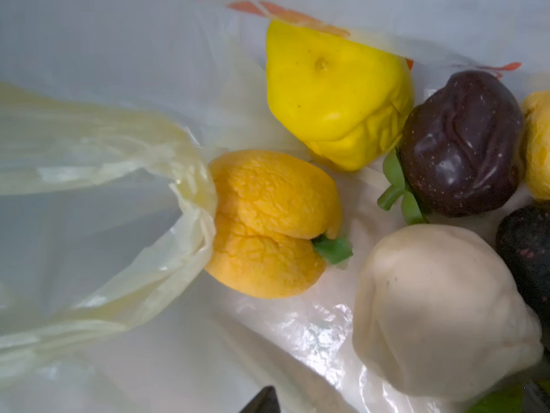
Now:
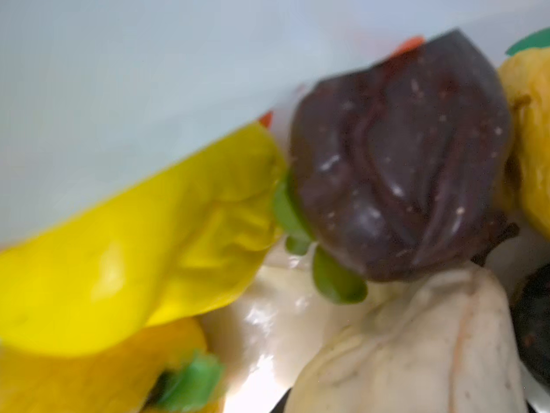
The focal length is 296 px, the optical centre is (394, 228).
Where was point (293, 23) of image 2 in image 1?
[429, 33]
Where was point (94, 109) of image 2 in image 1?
hidden
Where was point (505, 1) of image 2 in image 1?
out of view
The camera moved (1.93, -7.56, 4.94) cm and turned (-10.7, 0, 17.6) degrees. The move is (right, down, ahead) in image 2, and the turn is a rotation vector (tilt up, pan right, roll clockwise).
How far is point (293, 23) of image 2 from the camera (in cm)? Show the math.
Same point in image 1: (429, 33)
Lens distortion: small, but non-square pixels can throw off triangulation
Estimated depth ≈ 11.1 cm
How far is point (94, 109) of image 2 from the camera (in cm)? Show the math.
Same point in image 1: hidden, so can't triangulate
Estimated depth ≈ 12.3 cm
